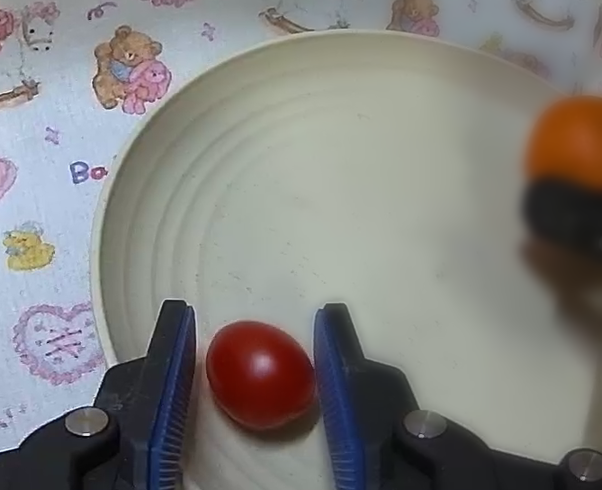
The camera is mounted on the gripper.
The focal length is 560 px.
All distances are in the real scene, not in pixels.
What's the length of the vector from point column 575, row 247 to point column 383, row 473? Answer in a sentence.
The segment joining point column 575, row 247 and point column 383, row 473 has a length of 0.094 m.

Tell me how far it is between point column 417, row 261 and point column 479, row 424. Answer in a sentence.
The distance from point column 417, row 261 to point column 479, row 424 is 0.054 m.

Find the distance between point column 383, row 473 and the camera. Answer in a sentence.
The camera is separated from point column 383, row 473 by 0.075 m.

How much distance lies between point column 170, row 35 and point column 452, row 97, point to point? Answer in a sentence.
From point column 170, row 35 to point column 452, row 97 it is 0.114 m.

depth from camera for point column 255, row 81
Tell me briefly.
The depth of point column 255, row 81 is 0.191 m.

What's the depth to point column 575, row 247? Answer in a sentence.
Point column 575, row 247 lies at roughly 0.138 m from the camera.

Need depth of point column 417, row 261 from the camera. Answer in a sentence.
The range from the camera to point column 417, row 261 is 0.170 m.

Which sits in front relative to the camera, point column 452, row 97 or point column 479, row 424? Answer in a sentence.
Between point column 479, row 424 and point column 452, row 97, the nearer to the camera turns out to be point column 479, row 424.

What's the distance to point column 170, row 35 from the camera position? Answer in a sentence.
The image puts point column 170, row 35 at a depth of 0.194 m.

